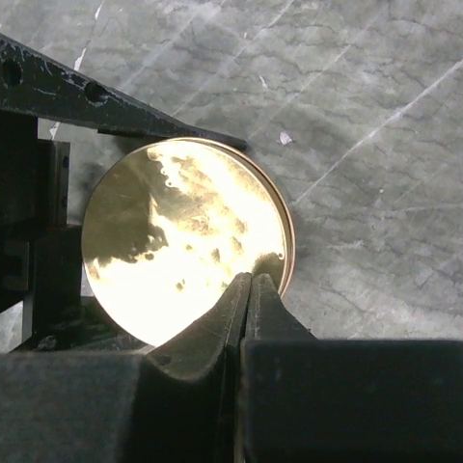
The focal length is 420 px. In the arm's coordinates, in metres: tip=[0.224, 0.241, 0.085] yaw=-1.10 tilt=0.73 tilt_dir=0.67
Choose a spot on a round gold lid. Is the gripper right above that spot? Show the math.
Round gold lid: at (189, 226)
Where the gripper would land: (284, 243)
Offset right in the picture ≈ -0.026 m
Offset up in the picture ≈ 0.019 m
Picture right, in the arm's axes = (cos(yaw), sin(yaw)) = (cos(-1.10), sin(-1.10)) = (0.454, -0.891)
Picture up, in the arm's axes = (-sin(yaw), cos(yaw)) = (0.891, 0.454)
Move = offset right × picture right + offset up × picture up = -0.026 × (0.454, -0.891) + 0.019 × (0.891, 0.454) = (0.005, 0.032) m
New position = tip + move = (0.224, 0.241) + (0.005, 0.032) = (0.229, 0.273) m
Length of the move = √(0.005² + 0.032²) = 0.032 m
Lined up (within 0.02 m)? 0.032 ≥ 0.02, so no
